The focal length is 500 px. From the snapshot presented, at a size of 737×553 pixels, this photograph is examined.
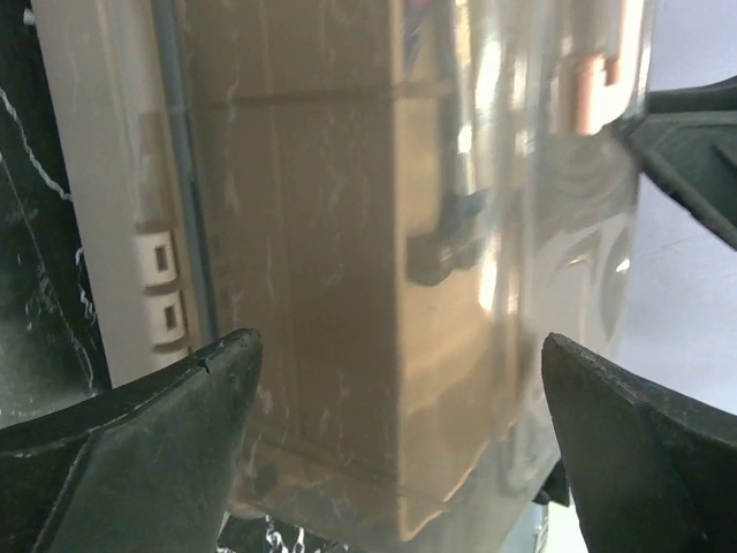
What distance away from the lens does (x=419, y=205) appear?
130 mm

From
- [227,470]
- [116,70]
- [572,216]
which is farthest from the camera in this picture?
[572,216]

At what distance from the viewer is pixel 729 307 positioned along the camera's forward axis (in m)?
0.642

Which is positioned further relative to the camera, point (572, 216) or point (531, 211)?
point (572, 216)

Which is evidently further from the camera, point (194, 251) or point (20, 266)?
point (20, 266)

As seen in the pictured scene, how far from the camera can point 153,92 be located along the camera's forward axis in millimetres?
155

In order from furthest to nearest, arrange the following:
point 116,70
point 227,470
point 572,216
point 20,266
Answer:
point 20,266
point 572,216
point 116,70
point 227,470

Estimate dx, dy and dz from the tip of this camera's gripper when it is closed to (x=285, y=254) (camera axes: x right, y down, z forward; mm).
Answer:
(-33, -26, 0)

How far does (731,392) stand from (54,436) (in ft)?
2.788

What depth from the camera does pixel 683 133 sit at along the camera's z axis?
0.210 m

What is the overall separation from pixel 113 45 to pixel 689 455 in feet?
0.563

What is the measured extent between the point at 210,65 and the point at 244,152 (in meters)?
0.027

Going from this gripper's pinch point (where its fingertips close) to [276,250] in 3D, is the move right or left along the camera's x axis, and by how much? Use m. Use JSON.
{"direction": "left", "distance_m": 0.036}

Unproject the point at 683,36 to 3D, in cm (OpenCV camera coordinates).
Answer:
(38.1, -29.0, 56.9)

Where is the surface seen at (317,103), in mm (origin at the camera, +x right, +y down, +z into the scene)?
(-13, -45, 131)

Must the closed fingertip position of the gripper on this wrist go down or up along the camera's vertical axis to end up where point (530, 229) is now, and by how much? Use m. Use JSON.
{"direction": "up", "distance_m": 0.035}

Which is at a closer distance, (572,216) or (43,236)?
(572,216)

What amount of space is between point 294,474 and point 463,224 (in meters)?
0.099

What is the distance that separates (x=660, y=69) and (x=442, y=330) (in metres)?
0.631

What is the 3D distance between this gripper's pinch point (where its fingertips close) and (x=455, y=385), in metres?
0.023

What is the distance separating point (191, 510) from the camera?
0.104m

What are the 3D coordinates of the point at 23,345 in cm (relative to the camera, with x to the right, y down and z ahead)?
(-15.7, 3.1, 23.7)

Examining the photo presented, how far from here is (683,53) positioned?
574 millimetres

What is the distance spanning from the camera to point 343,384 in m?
0.147

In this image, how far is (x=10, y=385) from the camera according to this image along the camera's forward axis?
0.235m

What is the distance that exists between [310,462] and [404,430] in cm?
3.8

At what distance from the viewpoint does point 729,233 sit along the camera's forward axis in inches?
8.60
